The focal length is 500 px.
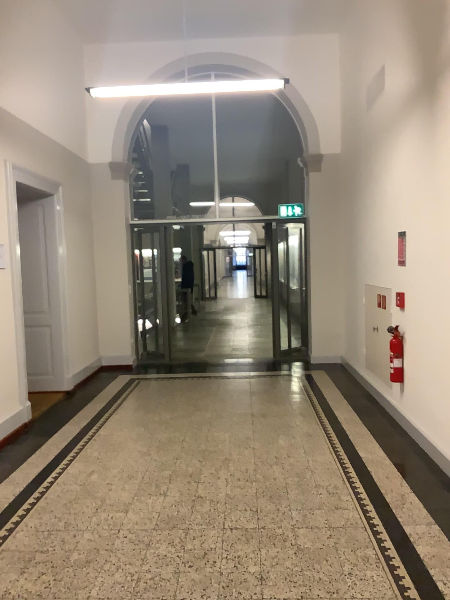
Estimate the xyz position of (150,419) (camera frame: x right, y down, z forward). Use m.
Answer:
(-0.71, 1.21, 4.80)

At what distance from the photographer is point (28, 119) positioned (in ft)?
15.7

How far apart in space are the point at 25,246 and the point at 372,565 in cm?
410

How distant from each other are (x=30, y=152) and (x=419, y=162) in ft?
11.7

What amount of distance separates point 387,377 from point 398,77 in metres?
2.68

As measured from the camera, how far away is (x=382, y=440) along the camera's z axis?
13.5ft

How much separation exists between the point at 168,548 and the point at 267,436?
1.76 meters

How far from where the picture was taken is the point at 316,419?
4.68 m

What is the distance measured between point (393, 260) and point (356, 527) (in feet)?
8.25

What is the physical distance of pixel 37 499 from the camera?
128 inches

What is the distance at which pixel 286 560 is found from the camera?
2537 millimetres

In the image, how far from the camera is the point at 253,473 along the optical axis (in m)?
3.55

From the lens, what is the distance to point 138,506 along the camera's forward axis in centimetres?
312

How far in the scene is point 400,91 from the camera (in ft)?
13.7

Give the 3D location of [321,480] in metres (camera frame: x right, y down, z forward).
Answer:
(0.66, 1.27, 3.41)

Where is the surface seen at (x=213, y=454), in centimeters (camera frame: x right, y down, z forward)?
(-8, 126, 391)

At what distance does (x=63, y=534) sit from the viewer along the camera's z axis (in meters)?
2.82

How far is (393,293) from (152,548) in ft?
9.97
